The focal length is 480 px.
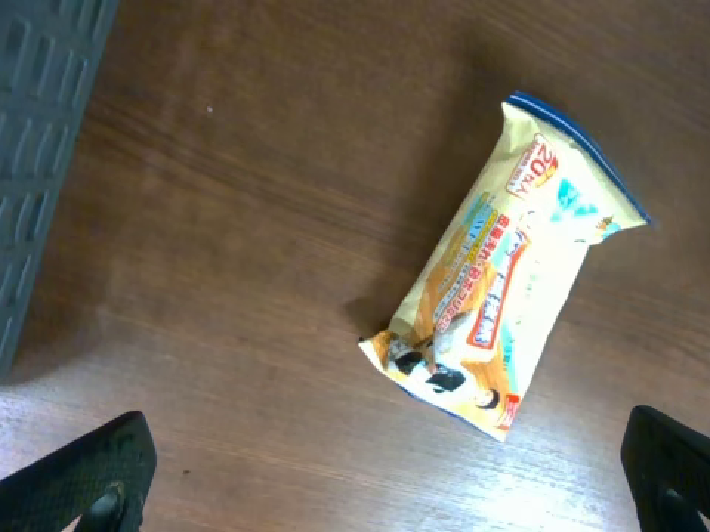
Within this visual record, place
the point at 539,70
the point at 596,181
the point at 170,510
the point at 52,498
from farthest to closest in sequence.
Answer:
1. the point at 170,510
2. the point at 539,70
3. the point at 596,181
4. the point at 52,498

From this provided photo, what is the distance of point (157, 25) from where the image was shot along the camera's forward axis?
301 millimetres

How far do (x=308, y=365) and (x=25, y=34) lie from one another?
0.782 feet

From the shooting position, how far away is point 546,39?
12.65 inches

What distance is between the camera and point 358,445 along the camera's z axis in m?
0.356

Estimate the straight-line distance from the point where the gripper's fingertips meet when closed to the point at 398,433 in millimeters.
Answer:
280

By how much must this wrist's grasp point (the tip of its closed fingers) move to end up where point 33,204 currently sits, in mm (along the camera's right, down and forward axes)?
(-169, -65, 160)

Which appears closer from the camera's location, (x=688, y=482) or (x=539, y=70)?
(x=688, y=482)

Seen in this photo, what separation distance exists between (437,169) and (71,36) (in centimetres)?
21.6

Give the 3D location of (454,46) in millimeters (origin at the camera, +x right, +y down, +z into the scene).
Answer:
(68, -148, 317)

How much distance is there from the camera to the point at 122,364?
332 mm

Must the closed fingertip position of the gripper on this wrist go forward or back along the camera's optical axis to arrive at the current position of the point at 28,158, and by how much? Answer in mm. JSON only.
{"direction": "forward", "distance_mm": 136}

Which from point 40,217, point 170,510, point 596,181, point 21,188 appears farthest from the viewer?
point 170,510

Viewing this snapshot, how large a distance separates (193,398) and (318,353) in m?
0.091

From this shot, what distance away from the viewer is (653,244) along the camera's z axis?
352 millimetres

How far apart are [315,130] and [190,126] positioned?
79 mm

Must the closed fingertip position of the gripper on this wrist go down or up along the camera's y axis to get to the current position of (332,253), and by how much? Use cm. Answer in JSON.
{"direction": "up", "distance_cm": 4.2}

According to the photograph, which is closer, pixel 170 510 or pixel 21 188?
pixel 21 188

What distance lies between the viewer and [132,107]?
307mm

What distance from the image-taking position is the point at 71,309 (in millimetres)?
323

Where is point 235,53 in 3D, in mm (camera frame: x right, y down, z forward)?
(-74, -134, 307)

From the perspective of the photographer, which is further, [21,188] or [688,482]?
[21,188]

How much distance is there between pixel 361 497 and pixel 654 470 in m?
0.319

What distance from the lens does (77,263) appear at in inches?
12.57

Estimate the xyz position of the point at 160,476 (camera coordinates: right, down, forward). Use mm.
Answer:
(-136, 148, 347)

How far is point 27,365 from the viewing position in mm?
327

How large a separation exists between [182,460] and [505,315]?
24.8 cm
